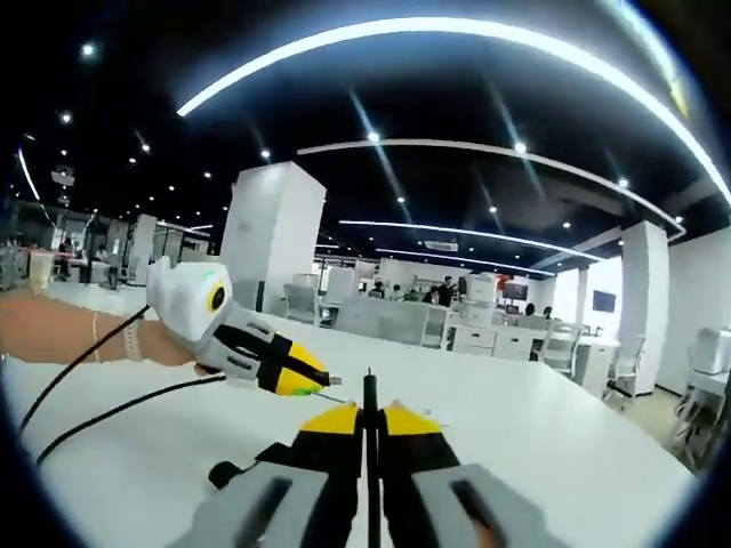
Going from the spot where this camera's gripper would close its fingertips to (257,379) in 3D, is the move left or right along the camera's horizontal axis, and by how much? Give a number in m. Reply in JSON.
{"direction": "left", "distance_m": 0.124}

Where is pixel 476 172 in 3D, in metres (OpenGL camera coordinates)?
(1.595, 1.751, -2.990)

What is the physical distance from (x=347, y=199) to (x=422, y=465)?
4.983 metres

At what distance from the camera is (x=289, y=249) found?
3.161 m

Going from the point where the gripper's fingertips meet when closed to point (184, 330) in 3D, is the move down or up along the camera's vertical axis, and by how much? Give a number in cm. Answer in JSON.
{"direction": "up", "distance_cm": 2.2}

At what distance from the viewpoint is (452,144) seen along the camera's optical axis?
7.064ft

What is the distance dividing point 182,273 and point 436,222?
518.4 cm

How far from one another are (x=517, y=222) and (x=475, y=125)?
2755 mm

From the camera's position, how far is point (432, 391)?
0.487m

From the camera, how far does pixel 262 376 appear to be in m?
0.210

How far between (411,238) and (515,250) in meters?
2.566

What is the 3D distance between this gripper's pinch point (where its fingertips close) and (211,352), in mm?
174

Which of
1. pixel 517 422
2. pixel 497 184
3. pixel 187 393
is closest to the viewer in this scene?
pixel 187 393

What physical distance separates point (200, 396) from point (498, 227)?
5420 millimetres

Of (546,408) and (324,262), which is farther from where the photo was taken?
(324,262)

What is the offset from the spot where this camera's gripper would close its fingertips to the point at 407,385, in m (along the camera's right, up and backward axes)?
(0.075, -0.156, -0.381)

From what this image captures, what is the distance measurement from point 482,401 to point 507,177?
3569 millimetres

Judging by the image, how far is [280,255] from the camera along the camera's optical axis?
9.815ft

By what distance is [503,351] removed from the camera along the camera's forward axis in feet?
6.578

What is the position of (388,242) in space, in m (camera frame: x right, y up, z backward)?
(0.442, 1.069, -5.192)

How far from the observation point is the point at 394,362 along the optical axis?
0.689 meters

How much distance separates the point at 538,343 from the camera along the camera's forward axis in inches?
79.07

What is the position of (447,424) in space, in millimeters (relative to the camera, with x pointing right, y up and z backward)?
(128, -217, -337)

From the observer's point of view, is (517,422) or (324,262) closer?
(517,422)

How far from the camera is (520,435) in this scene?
0.928ft

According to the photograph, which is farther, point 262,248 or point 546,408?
point 262,248

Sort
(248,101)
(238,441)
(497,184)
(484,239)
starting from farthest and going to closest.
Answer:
(484,239) > (497,184) > (248,101) > (238,441)
